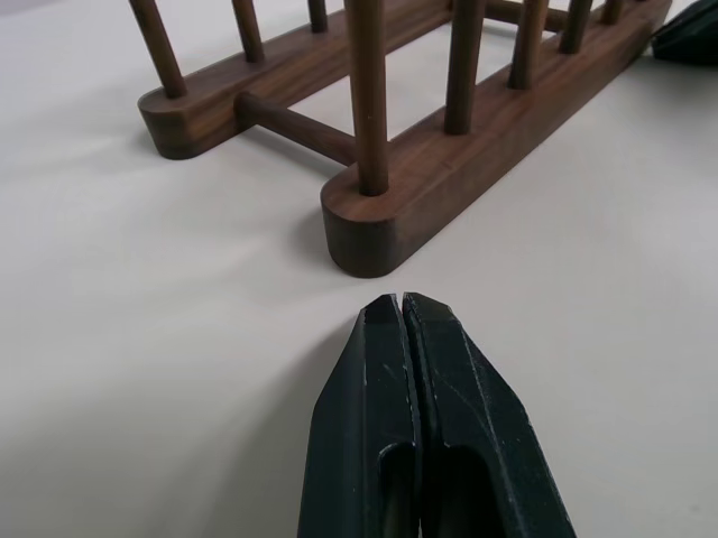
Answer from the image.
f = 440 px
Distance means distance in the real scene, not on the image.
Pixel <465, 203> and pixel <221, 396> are 89 mm apart.
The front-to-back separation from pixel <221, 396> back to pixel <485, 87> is 57 mm.
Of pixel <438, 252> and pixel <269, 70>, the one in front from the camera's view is pixel <438, 252>.
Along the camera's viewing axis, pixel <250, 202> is 148 mm out.
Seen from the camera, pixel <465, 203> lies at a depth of 137 mm.
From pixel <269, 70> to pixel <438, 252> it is 111 mm.
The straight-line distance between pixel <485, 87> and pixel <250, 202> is 91 mm.
